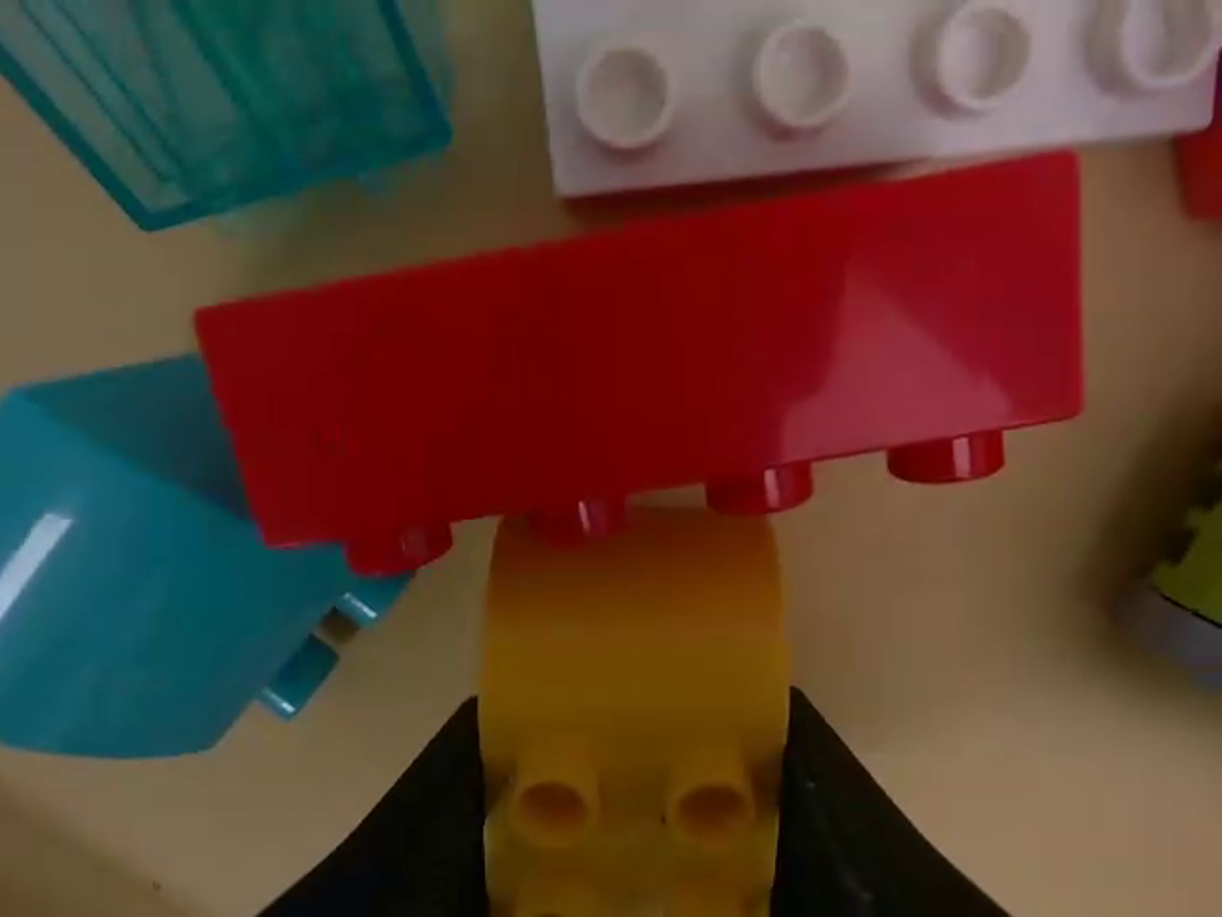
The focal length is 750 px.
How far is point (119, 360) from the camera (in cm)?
9.2
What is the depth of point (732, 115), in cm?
7.0
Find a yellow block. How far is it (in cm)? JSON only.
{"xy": [634, 682], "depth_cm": 7.3}
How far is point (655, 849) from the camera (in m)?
0.075
